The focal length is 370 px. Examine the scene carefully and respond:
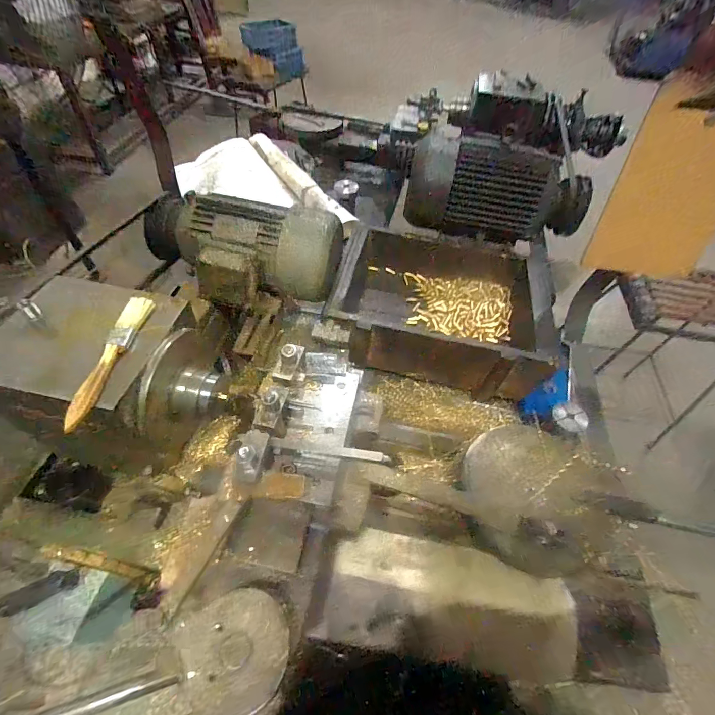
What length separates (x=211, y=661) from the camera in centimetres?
34.5

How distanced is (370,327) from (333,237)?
6.83 inches

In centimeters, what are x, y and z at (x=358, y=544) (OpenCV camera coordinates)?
(0.2, 26.1, 52.2)

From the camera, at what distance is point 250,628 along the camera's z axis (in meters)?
0.361

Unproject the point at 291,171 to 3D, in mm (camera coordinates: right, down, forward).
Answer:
(-182, -510, 1023)

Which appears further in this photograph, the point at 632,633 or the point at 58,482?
the point at 58,482

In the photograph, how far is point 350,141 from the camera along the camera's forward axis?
3.682ft

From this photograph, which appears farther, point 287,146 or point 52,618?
point 287,146

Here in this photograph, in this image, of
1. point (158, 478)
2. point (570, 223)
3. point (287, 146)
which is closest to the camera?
point (158, 478)

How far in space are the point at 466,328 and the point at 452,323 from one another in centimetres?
3.1

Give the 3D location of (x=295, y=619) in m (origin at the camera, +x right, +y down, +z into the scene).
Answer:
(-0.065, 0.275, 0.393)

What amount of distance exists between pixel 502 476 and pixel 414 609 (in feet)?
0.696

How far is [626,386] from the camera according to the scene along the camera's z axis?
5.267ft

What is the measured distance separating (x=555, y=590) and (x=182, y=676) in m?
0.454

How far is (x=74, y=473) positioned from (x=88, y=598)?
0.213m

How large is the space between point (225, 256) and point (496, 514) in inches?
21.66

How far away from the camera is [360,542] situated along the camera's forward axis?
20.61 inches

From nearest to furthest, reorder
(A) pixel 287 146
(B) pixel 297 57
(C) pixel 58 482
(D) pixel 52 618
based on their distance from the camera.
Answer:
(D) pixel 52 618
(C) pixel 58 482
(A) pixel 287 146
(B) pixel 297 57

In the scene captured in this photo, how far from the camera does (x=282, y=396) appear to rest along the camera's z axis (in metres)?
0.444

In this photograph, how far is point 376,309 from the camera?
808mm

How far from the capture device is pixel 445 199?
2.705 feet

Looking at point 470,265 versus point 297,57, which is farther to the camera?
point 297,57

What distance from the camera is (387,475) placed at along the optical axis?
1.560ft
